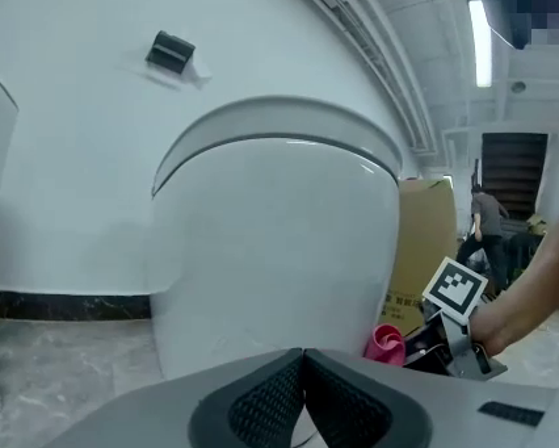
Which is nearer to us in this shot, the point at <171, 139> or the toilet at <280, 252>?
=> toilet at <280, 252>
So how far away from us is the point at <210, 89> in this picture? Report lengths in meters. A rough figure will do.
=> 0.83
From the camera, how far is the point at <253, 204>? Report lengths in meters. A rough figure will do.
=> 0.18
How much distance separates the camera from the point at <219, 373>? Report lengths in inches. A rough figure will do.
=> 3
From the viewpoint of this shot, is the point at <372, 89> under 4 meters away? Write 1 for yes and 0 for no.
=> 1
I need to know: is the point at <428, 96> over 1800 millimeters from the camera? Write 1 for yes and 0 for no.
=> 1
